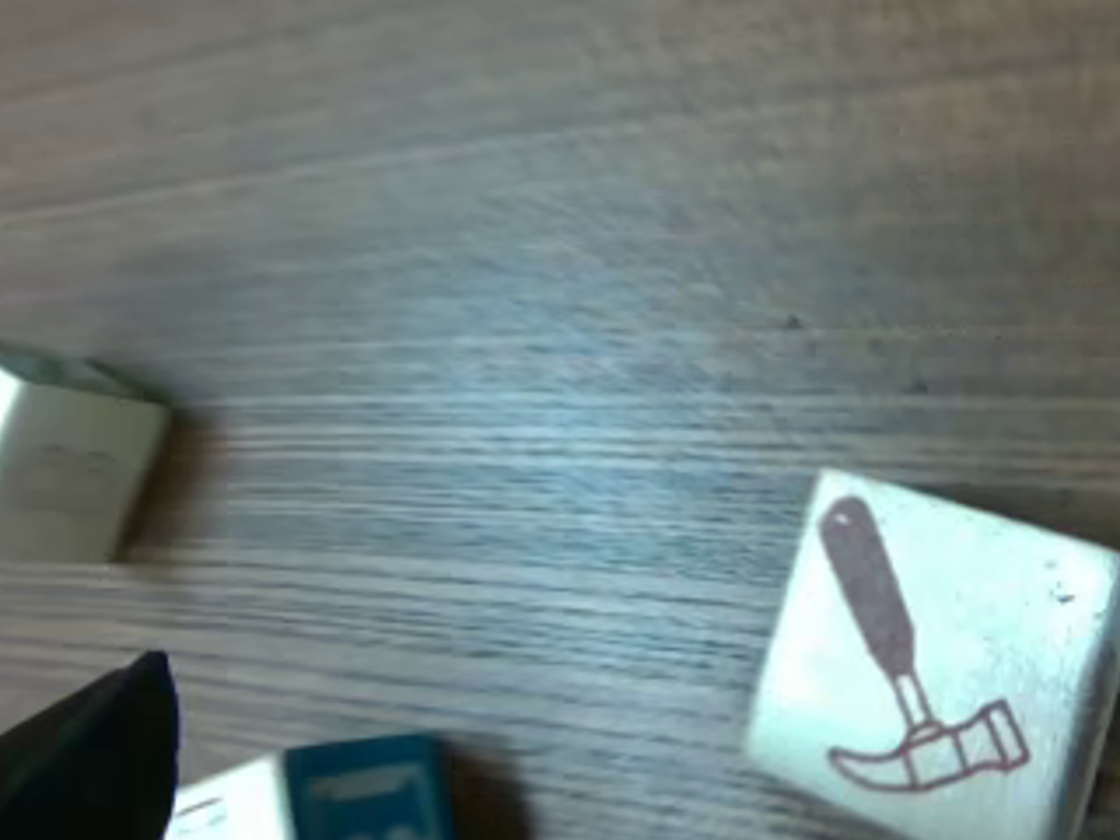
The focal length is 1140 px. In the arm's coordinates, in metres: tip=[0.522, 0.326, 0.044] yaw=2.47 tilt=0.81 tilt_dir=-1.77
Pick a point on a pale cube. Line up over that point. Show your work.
Pale cube: at (950, 642)
Going straight down, the gripper lands at: (747, 713)
Gap right in the image ≈ 0.020 m
Gap up in the image ≈ 0.007 m
Image right, in the arm's axes = (cos(yaw), sin(yaw)) = (cos(2.47), sin(2.47)) = (-0.783, 0.622)
Image up, in the arm's axes = (-sin(yaw), cos(yaw)) = (-0.622, -0.783)
Move = gap right · image right + gap up · image up = 0.020 · (-0.783, 0.622) + 0.007 · (-0.622, -0.783) = (-0.020, 0.007) m
Target = tip + move = (0.522, 0.326) + (-0.020, 0.007) = (0.502, 0.333) m
Distance to move = √((-0.020)² + 0.007²) = 0.021 m
Lined up before moving (within 0.02 m)? 0.021 ≥ 0.02, so no
